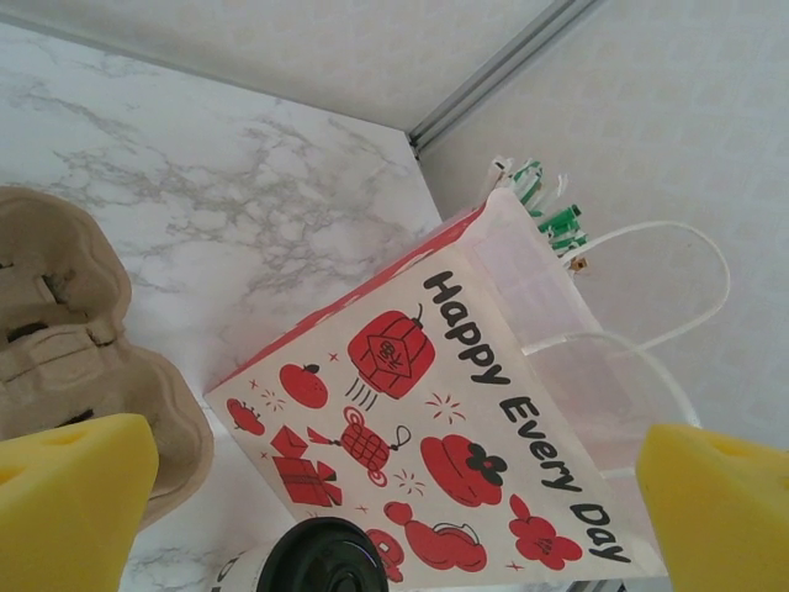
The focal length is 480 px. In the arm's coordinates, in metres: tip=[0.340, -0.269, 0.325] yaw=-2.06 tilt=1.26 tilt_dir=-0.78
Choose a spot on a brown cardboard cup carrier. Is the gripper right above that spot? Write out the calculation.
Brown cardboard cup carrier: pixel (72, 369)
Going straight down, the gripper lands at: (47, 569)
Error right in the picture: about -0.039 m (measured in the arm's xy plane; from this camera angle, the point appears right of the landing spot)
Error up in the picture: about 0.090 m
Picture right, in the arm's axes = (cos(yaw), sin(yaw)) = (cos(-2.06), sin(-2.06)) = (-0.470, -0.883)
Picture up, in the arm's axes = (-sin(yaw), cos(yaw)) = (0.883, -0.470)
Move = error right * picture right + error up * picture up = -0.039 * (-0.470, -0.883) + 0.090 * (0.883, -0.470) = (0.098, -0.008) m
Goal = tip + move = (0.340, -0.269) + (0.098, -0.008) = (0.438, -0.277) m
Length of the move = sqrt(0.098^2 + (-0.008)^2) = 0.098 m
Lined up (within 0.02 m)? 0.098 >= 0.02, so no
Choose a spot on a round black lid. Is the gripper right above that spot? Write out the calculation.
Round black lid: pixel (324, 554)
Going straight down, the gripper lands at: (47, 569)
Error right in the picture: about 0.115 m
Error up in the picture: about 0.010 m
Picture right, in the arm's axes = (cos(yaw), sin(yaw)) = (cos(-2.06), sin(-2.06)) = (-0.470, -0.883)
Picture up, in the arm's axes = (-sin(yaw), cos(yaw)) = (0.883, -0.470)
Move = error right * picture right + error up * picture up = 0.115 * (-0.470, -0.883) + 0.010 * (0.883, -0.470) = (-0.045, -0.106) m
Goal = tip + move = (0.340, -0.269) + (-0.045, -0.106) = (0.295, -0.375) m
Length of the move = sqrt((-0.045)^2 + (-0.106)^2) = 0.115 m
Lined up (within 0.02 m)? 0.115 >= 0.02, so no
